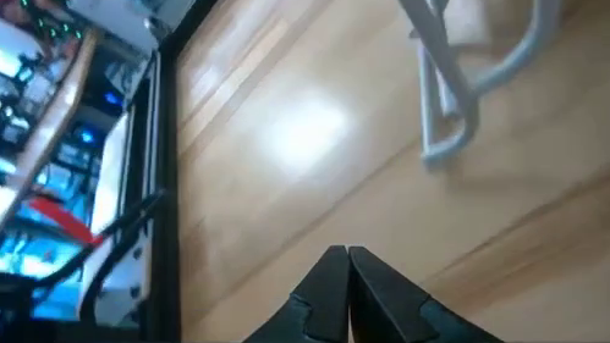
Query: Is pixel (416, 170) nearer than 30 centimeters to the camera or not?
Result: Yes.
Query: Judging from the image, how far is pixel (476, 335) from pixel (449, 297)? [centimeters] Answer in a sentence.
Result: The Euclidean distance from pixel (476, 335) to pixel (449, 297) measures 8.0 centimeters.
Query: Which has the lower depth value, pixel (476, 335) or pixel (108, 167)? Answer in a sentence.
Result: Pixel (476, 335) and pixel (108, 167) differ in depth, and the closer of them is pixel (476, 335).
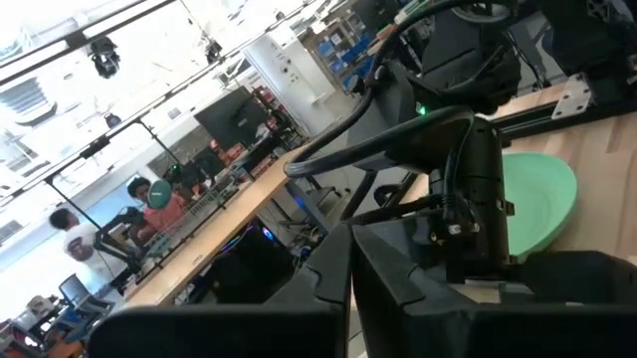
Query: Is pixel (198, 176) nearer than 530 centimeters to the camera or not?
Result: Yes.
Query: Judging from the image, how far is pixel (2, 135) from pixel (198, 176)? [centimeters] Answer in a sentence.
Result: The Euclidean distance from pixel (2, 135) to pixel (198, 176) measures 233.5 centimeters.
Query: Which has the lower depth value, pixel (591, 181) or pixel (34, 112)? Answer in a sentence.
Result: Pixel (591, 181) and pixel (34, 112) differ in depth, and the closer of them is pixel (591, 181).
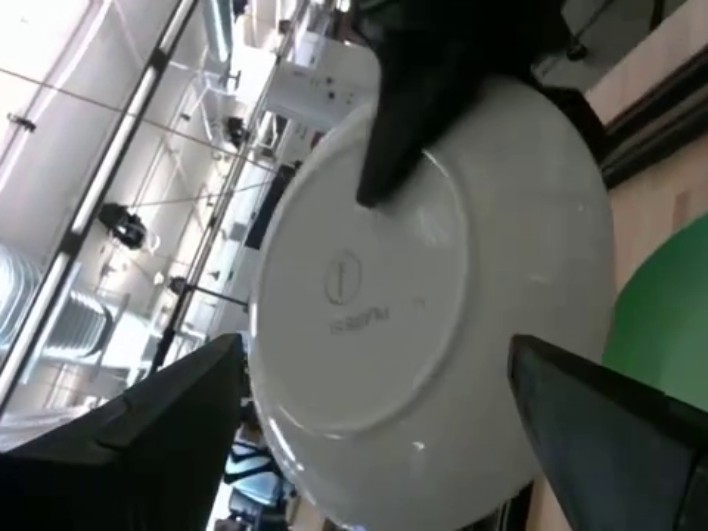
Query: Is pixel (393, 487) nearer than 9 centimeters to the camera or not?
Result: No.
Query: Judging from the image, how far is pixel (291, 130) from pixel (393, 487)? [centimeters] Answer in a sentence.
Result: The Euclidean distance from pixel (291, 130) to pixel (393, 487) measures 531.3 centimeters.
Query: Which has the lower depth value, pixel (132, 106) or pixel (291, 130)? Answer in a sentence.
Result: Pixel (132, 106) and pixel (291, 130) differ in depth, and the closer of them is pixel (132, 106).
